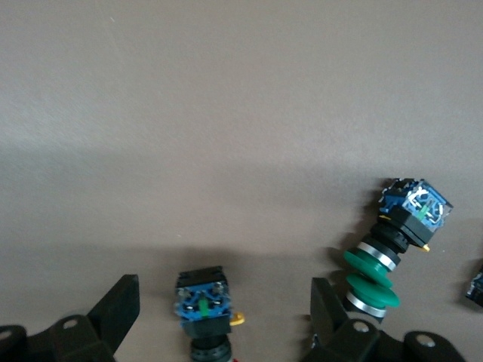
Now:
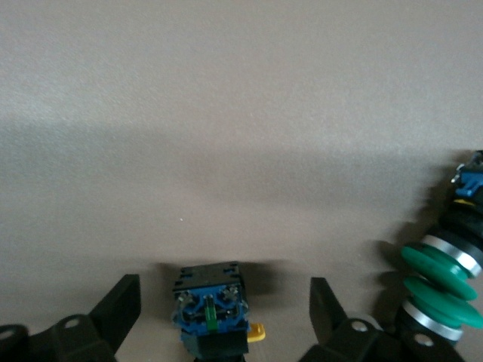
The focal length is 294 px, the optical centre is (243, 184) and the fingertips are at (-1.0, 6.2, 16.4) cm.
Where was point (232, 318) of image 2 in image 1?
[218, 306]
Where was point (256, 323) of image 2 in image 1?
[237, 311]
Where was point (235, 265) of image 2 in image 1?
[221, 268]
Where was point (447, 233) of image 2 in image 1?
[373, 240]
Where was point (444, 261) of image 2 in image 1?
[370, 261]
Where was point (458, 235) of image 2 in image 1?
[379, 242]
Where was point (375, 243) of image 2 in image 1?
[325, 249]
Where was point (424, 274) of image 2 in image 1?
[361, 272]
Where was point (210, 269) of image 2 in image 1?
[202, 272]
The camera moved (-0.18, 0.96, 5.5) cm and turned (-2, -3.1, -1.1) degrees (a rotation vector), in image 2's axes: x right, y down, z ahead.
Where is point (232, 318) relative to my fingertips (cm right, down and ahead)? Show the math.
Match in image 1: (218, 306)
Lens distortion: small
Without the rotation = (218, 306) rotated by (2, 3.1, 1.1) degrees = (232, 293)
Shift in y = 293 - 318 = -25 px
Pixels from centre = 293 - 184 = 109 px
Depth = (focal length · move down - pixels from centre · move ahead) / shift = (294 · 0.96 - 109 · 5.5) / (-25) = (282.24 - 599.5) / (-25) = -317.26 / (-25) = 12.7 cm
Right of the camera = (x - centre x) · depth / focal length = (232 - 243) · 12.7 / 294 = -0.5 cm
Down from the camera = (y - centre y) · depth / focal length = (318 - 184) · 12.7 / 294 = 5.8 cm
Offset = (right, down, depth) - fingertips = (-0.5, 5.8, 12.7) - (-1.0, 6.2, 16.4) = (0.5, -0.4, -3.7) cm
If I closed now, would that point be between the fingertips? maybe
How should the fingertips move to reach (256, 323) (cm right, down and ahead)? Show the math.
Match in image 1: (237, 311)
Lens distortion: small
Without the rotation = (237, 311) rotated by (2, 3.1, 1.1) degrees = (251, 299)
Shift in y = 299 - 323 = -24 px
Pixels from centre = 299 - 184 = 115 px
Depth = (focal length · move down - pixels from centre · move ahead) / shift = (294 · 0.96 - 115 · 5.5) / (-24) = (282.24 - 632.5) / (-24) = -350.26 / (-24) = 14.6 cm
Right of the camera = (x - centre x) · depth / focal length = (256 - 243) · 14.6 / 294 = 0.6 cm
Down from the camera = (y - centre y) · depth / focal length = (323 - 184) · 14.6 / 294 = 6.9 cm
Offset = (right, down, depth) - fingertips = (0.6, 6.9, 14.6) - (-1.0, 6.2, 16.4) = (1.6, 0.7, -1.8) cm
If I closed now, would that point be between the fingertips? yes
